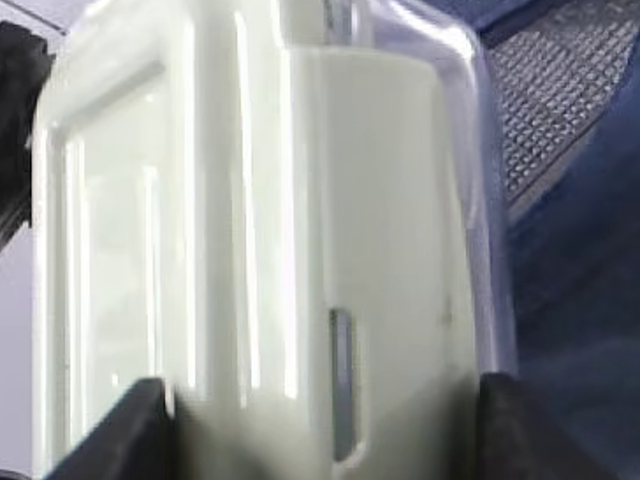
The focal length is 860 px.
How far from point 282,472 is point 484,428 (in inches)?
1.08

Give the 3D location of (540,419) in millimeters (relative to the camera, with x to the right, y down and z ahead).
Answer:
(26, 21, 103)

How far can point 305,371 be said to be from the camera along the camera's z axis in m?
0.091

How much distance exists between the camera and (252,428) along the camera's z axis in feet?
0.314

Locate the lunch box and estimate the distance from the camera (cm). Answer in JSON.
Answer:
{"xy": [269, 213], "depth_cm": 9.5}

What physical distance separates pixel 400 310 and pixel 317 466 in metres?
0.020

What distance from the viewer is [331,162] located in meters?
0.093

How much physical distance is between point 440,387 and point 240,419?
0.077 ft

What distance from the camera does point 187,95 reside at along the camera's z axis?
103 mm

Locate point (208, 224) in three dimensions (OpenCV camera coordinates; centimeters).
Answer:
(-1.3, -0.2, 10.1)

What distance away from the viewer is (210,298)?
0.100 m

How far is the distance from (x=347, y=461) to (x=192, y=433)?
2.1 cm

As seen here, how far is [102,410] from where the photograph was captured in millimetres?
133

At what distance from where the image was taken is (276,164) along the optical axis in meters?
0.095

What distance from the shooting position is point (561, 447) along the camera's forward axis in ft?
0.315
